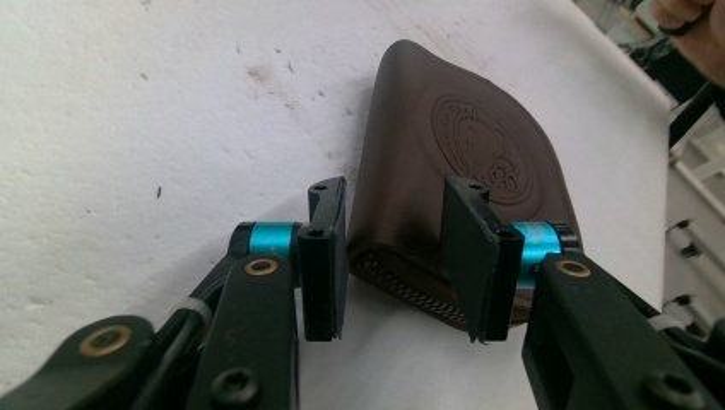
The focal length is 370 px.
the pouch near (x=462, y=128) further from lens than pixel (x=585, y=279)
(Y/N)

Y

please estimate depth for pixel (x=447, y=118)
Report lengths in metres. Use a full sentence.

Pixel (x=447, y=118) lies at roughly 0.134 metres from the camera.

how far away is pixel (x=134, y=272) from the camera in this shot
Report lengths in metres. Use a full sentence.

The z-distance from the camera to pixel (x=134, y=272) is 0.090 metres.

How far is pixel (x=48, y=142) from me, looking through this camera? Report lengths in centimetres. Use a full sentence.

The estimated depth of pixel (x=48, y=142) from the camera is 9.5 centimetres.

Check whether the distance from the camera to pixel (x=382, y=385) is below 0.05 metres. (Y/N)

N

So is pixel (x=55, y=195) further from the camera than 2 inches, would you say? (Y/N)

Y

